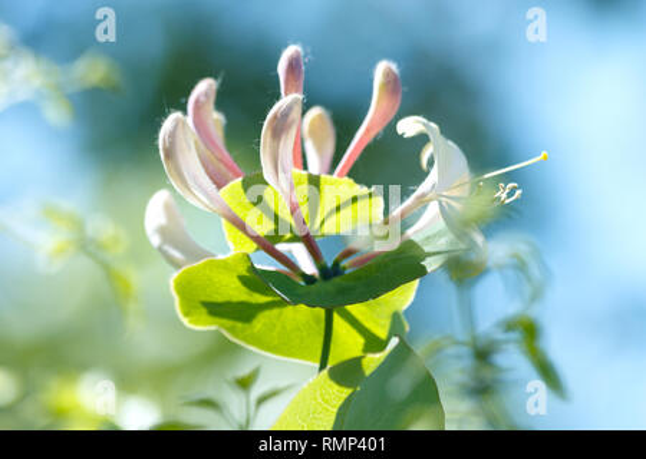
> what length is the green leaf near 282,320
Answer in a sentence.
I'd guess 5.7 cm.
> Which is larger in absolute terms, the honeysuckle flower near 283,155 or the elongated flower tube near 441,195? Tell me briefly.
the honeysuckle flower
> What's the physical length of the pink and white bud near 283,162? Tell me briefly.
Around 3.6 cm long.
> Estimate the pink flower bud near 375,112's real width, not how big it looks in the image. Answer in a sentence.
That'd be about 0.6 cm.
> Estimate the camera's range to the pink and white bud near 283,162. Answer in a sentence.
The depth is 23.9 cm.
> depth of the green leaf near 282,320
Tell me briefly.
About 26.6 cm from the camera.
